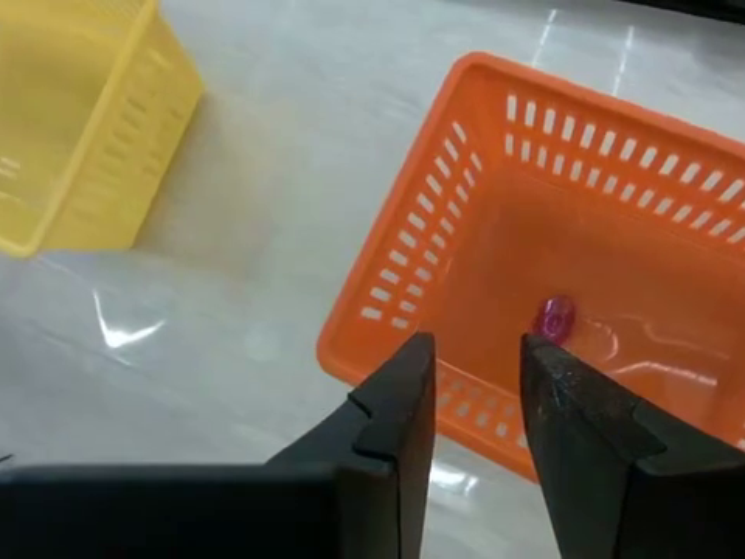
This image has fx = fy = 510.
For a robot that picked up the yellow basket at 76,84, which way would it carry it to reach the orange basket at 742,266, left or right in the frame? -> right
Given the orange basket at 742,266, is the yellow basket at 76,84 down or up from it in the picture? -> up
